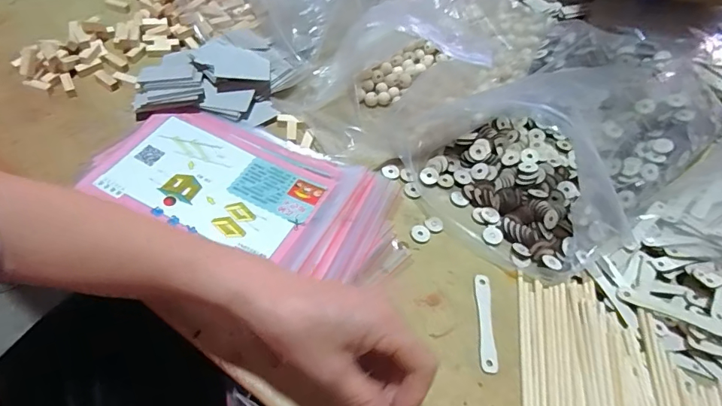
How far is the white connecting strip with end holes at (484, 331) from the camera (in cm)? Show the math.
Edge pixels: (480, 274), (490, 375)
Physical size ≈ 9.1 cm
Size in the image = √((490 − 480)² + (375 − 274)²) = 101 px
Focal length ≈ 450 px
Depth = focal length × physical size ÷ size in the image = 450 × 9.1 ÷ 101 = 40.5 cm
